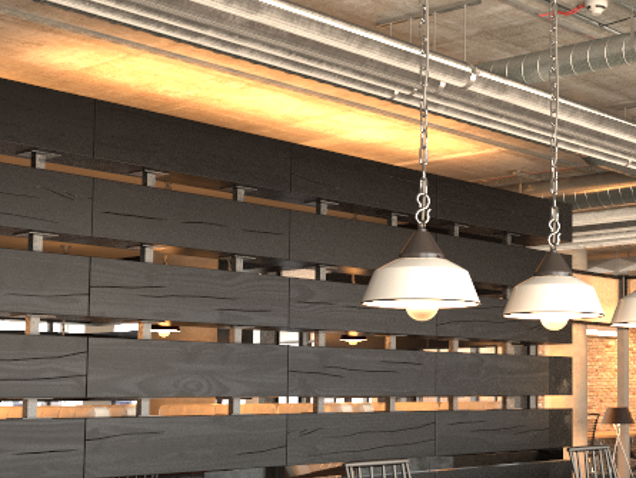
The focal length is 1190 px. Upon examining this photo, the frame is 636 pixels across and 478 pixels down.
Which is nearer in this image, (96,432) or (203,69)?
(96,432)

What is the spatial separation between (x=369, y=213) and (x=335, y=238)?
575 mm

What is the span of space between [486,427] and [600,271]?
7019 millimetres

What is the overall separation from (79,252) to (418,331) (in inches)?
211

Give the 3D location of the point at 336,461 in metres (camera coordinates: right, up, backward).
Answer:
(0.12, -1.30, -7.11)

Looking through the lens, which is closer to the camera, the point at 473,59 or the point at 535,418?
the point at 473,59

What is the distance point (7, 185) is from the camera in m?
5.97

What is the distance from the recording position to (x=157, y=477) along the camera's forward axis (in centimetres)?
639

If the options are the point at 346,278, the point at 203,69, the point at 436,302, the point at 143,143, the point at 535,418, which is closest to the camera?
the point at 436,302

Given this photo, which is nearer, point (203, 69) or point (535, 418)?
point (203, 69)

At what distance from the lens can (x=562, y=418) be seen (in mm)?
8611

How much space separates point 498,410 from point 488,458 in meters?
0.34

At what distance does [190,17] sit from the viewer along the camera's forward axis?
4777 millimetres

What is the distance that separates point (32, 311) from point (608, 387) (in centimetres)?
1484

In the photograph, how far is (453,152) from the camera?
8913mm

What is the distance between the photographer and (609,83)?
6805mm

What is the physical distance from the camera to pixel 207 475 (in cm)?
659

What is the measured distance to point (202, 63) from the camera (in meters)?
6.86

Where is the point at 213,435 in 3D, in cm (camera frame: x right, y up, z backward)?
(-52, -104, -657)

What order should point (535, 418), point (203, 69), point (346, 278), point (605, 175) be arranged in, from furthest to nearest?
point (346, 278) → point (605, 175) → point (535, 418) → point (203, 69)

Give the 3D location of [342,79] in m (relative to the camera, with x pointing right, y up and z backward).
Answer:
(0.13, 0.73, -5.64)

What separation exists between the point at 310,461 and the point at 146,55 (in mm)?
2389

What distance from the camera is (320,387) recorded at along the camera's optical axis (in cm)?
709
